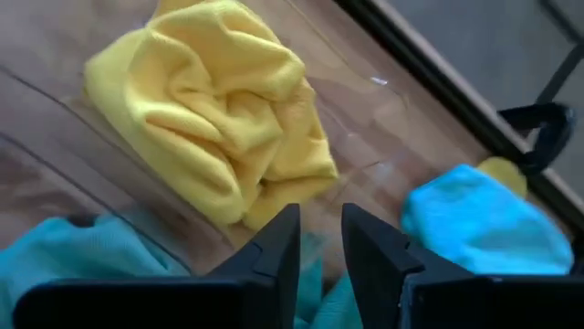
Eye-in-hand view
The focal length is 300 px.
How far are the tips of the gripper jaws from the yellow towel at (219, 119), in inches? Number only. 6
